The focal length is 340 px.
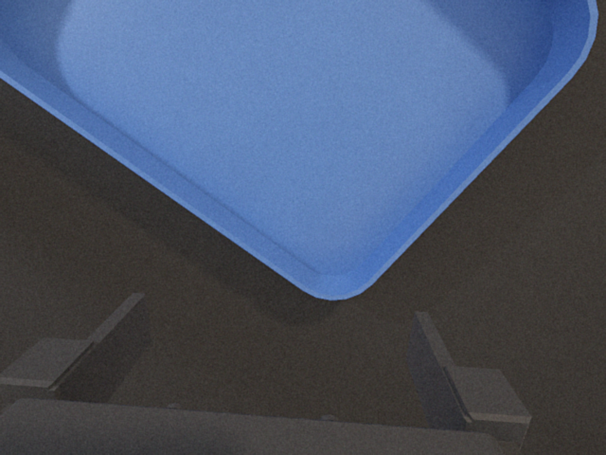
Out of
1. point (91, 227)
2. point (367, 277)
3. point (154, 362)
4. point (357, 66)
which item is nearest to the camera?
point (357, 66)

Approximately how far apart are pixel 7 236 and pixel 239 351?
20.2cm

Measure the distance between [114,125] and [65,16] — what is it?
66 millimetres

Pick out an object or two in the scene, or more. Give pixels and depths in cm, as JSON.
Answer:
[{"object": "tray", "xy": [300, 108], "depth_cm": 21.6}]

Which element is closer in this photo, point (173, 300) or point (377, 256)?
point (377, 256)

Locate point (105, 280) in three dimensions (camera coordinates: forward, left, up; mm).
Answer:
(270, 157, -42)

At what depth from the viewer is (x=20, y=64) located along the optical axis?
212 mm

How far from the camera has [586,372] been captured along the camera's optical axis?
0.28 metres

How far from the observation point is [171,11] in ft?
0.66

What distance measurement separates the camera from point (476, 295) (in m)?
0.26

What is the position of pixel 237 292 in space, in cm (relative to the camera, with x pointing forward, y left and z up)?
(26.7, 5.2, -5.1)

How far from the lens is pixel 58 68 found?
0.22m

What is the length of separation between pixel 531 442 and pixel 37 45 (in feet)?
1.60

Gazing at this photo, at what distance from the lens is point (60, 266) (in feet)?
0.88

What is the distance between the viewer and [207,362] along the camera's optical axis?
0.957 feet

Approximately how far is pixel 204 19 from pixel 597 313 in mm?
344

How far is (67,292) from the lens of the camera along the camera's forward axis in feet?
0.90

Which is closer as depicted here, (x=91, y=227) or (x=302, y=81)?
(x=302, y=81)
